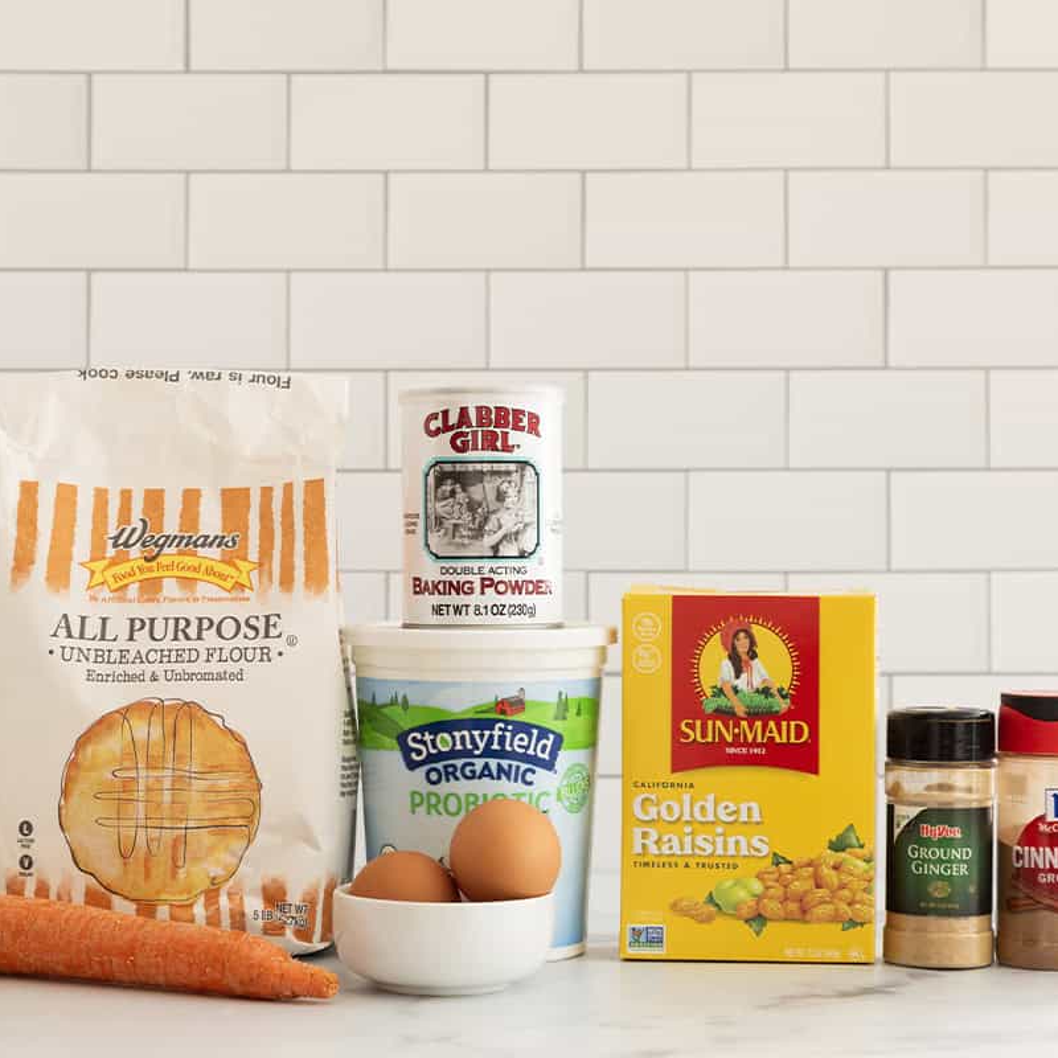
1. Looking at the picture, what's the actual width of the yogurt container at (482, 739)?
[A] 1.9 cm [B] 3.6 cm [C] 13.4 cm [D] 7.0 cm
[C]
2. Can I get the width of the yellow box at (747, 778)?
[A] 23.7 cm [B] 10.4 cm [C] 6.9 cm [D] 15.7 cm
[B]
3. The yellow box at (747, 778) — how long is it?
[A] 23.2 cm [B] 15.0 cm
[B]
